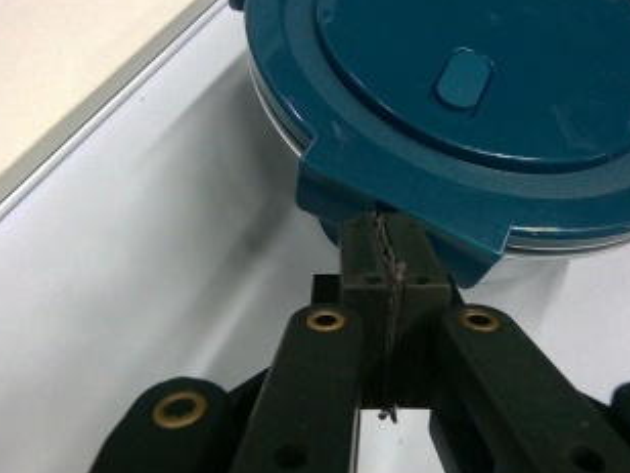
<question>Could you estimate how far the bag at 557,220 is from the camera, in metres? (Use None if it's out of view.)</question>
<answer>None</answer>
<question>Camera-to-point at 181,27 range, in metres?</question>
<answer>0.209</answer>
